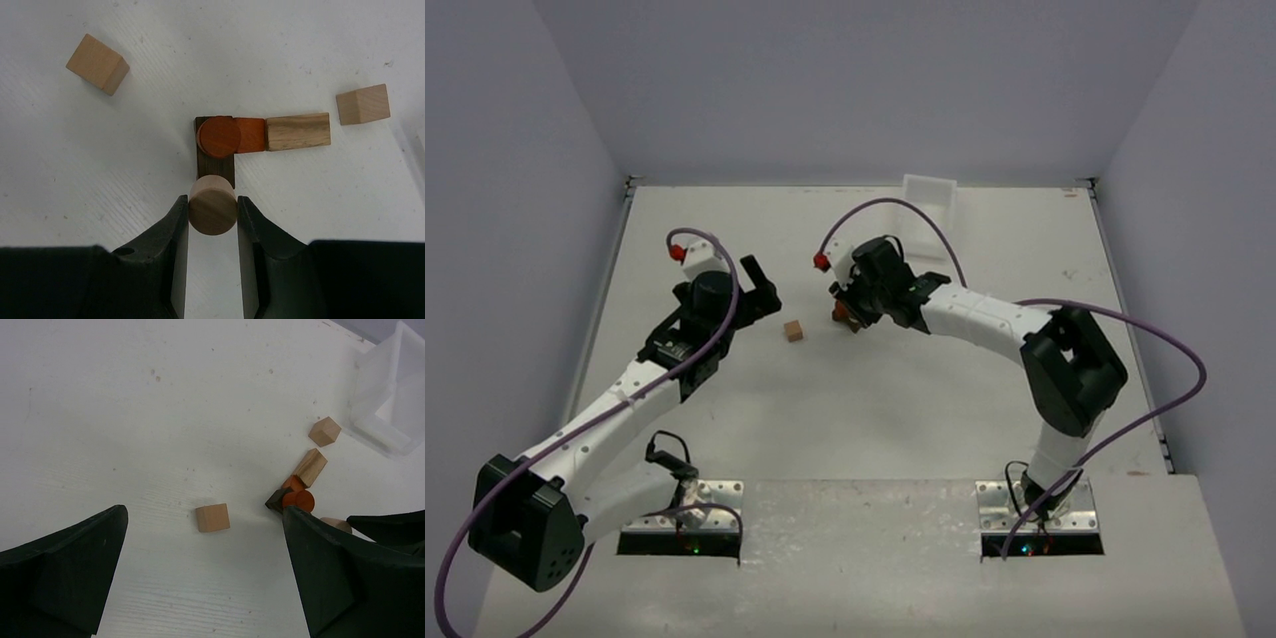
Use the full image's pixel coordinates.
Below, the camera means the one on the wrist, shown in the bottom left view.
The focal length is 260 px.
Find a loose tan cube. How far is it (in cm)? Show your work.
Pixel: (212, 517)
Edges: (210, 504), (214, 531)
Span in the image = √((214 − 210)² + (531 − 504)²) = 27 px
Physical span ≈ 3.1 cm
Distance = focal length × physical span ÷ span in the image = 260 × 3.1 ÷ 27 = 29.9 cm
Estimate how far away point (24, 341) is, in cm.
28.9
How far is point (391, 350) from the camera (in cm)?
41.1
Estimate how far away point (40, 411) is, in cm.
28.1
